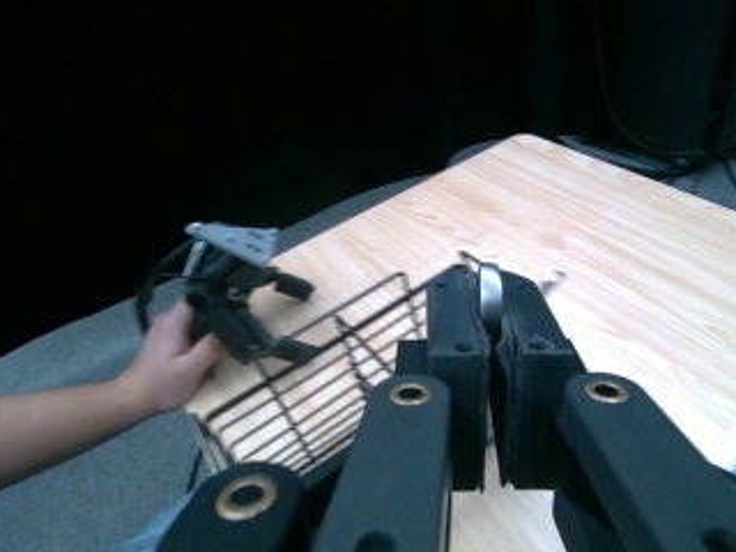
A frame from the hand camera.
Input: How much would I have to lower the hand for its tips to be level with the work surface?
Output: 11.1 inches
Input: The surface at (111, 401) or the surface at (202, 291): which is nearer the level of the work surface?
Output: the surface at (111, 401)
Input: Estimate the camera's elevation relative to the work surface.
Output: 14.2 inches
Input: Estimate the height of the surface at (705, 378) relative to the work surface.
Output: 0.0 inches
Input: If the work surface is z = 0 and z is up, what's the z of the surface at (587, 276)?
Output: 0.0 inches
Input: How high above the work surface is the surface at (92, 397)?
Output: 1.4 inches
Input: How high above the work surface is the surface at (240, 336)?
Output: 2.3 inches
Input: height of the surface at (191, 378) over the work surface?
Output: 0.8 inches
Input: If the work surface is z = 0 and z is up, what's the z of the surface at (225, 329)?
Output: 2.6 inches
